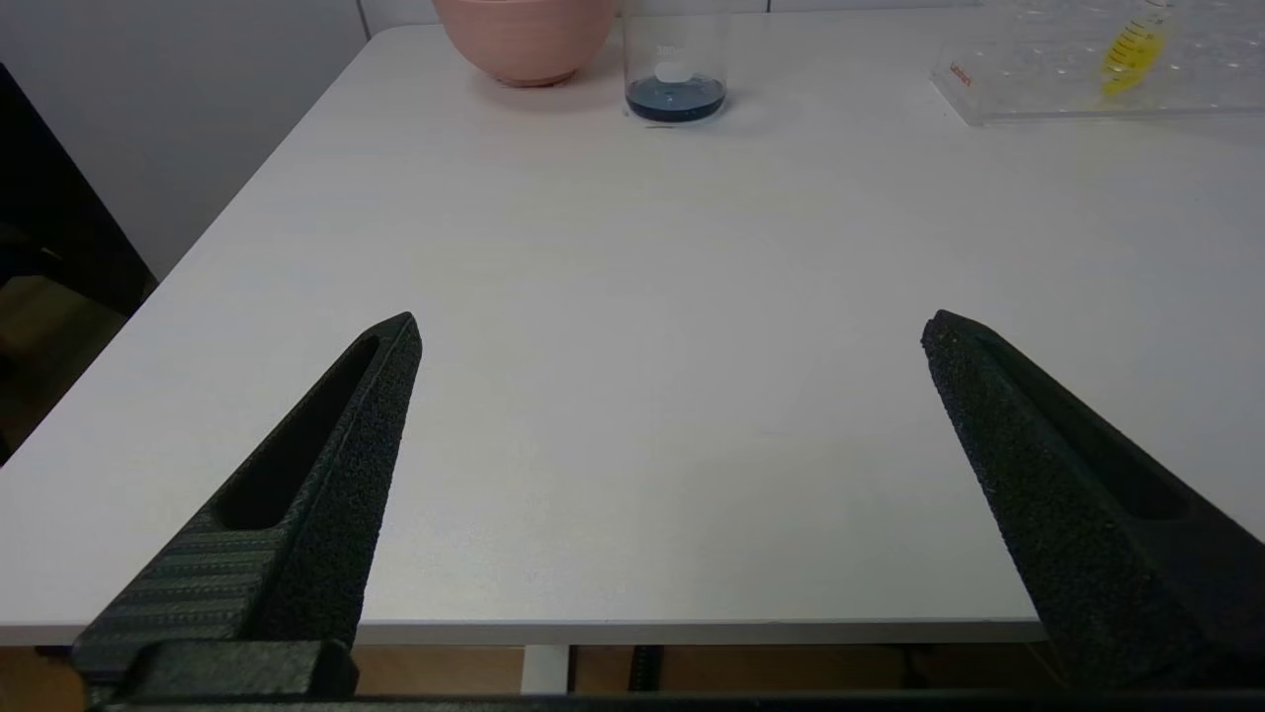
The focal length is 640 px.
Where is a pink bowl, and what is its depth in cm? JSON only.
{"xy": [529, 41], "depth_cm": 46.2}
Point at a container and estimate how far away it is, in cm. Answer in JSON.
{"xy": [674, 43], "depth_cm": 45.1}
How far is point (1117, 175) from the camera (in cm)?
38.1
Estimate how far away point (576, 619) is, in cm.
20.4
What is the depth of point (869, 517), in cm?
22.7
